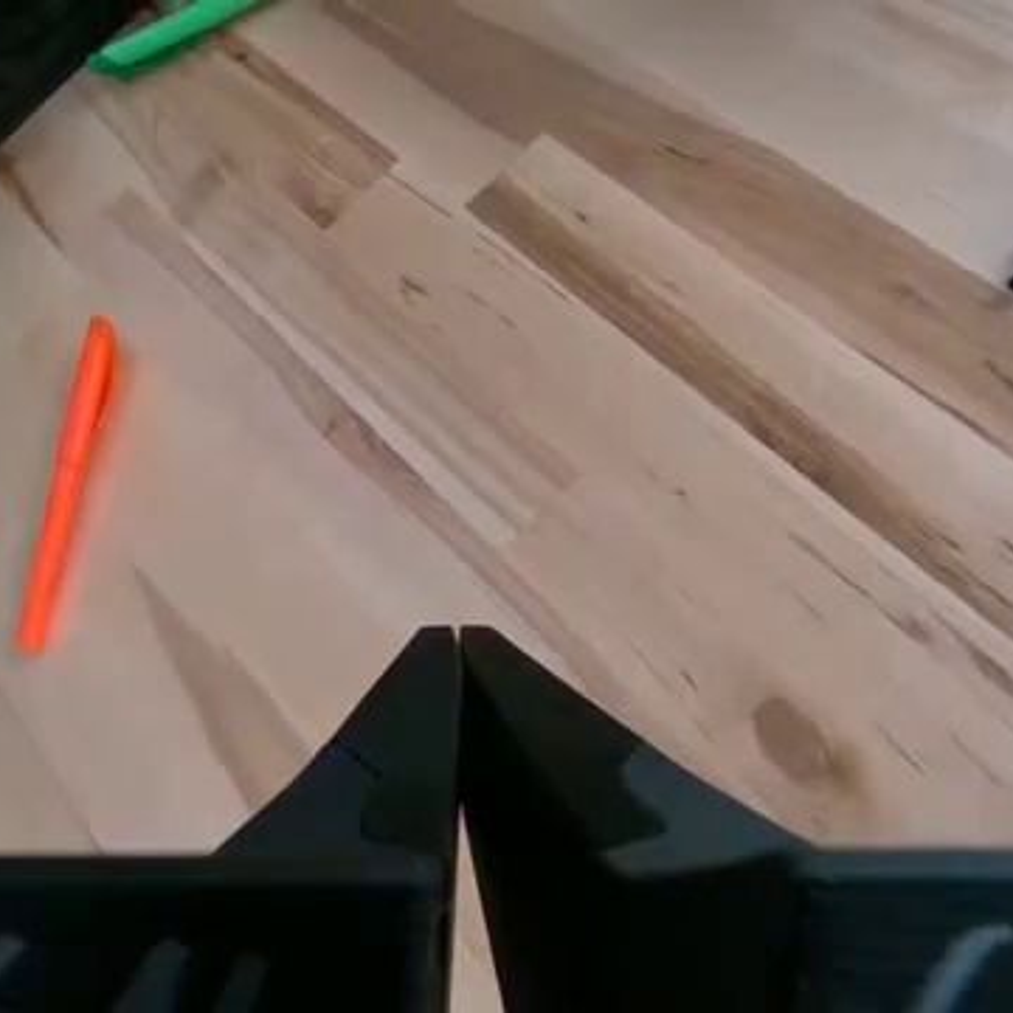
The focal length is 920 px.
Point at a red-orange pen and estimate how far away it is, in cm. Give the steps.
Position in the image: (66, 479)
Edges: (29, 650), (110, 322)
Size in pixels = √((110 − 29)² + (650 − 322)²) = 338 px
True size ≈ 13.9 cm
Depth = focal length × true size / size in pixels = 920 × 13.9 / 338 = 37.8 cm
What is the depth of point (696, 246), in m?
0.332
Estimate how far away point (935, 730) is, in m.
0.265
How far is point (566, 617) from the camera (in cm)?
30.7
